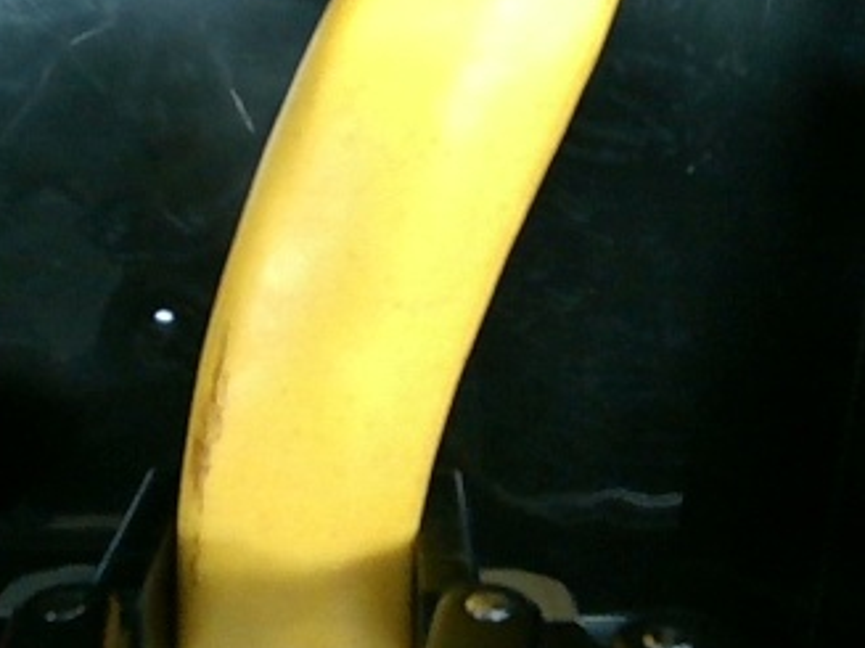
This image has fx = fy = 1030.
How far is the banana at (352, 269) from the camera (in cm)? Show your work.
Physical span ≈ 3.4 cm
Opposite edges: (237, 235), (485, 309)
Apparent span = √((485 − 237)² + (309 − 235)²) = 259 px
Depth = focal length × physical span ÷ apparent span = 1030 × 3.4 ÷ 259 = 13.5 cm
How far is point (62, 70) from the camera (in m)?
0.214
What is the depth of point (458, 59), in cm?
12.6
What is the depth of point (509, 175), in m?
0.131
